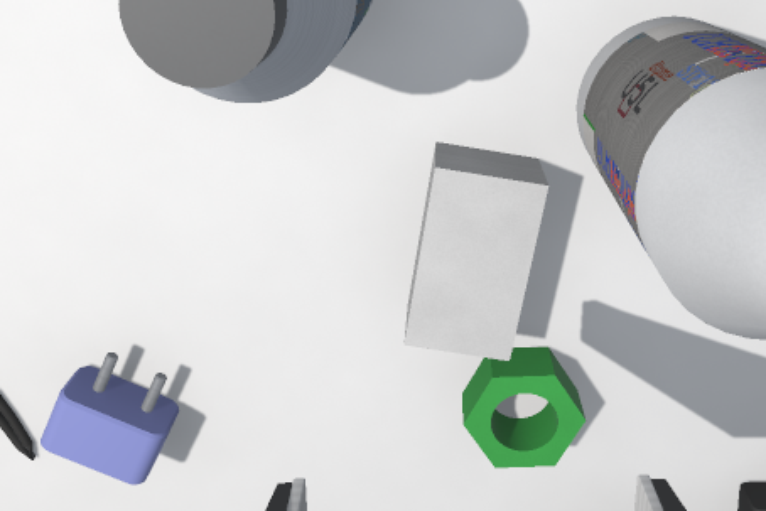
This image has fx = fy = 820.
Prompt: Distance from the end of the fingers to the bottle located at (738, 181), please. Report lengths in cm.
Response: 8 cm

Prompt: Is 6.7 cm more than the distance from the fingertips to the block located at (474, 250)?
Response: No

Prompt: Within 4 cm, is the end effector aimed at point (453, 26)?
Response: No

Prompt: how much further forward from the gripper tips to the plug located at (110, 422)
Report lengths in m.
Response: 0.13 m

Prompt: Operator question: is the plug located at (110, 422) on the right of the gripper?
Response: No

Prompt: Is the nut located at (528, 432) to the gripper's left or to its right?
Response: Right

